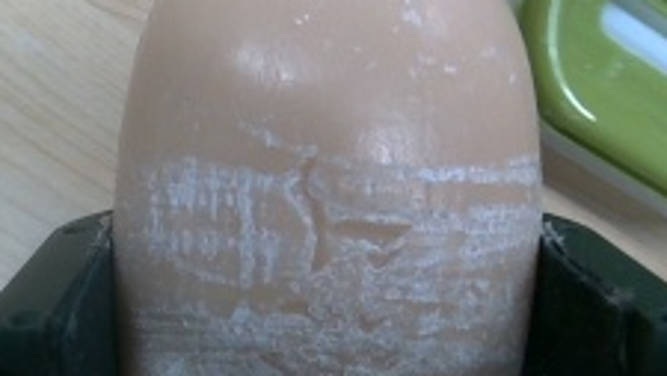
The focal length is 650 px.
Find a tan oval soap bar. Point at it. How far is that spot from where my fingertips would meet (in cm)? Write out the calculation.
Where the fingertips would meet: at (331, 286), depth ≈ 11.2 cm
Tan oval soap bar: at (327, 179), depth ≈ 7.1 cm
Forward = object depth - fingertip depth = 7.1 - 11.2 = -4.1 cm
Right of the fingertips ≈ -0.4 cm
Down from the fingertips ≈ -1.5 cm
Straight-line distance = √(forward² + right² + down²) = √((-4.1)² + (-0.4)² + (-1.5)²) = 4.4 cm
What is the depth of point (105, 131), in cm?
14.8
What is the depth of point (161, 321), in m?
0.080
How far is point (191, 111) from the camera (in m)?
0.074
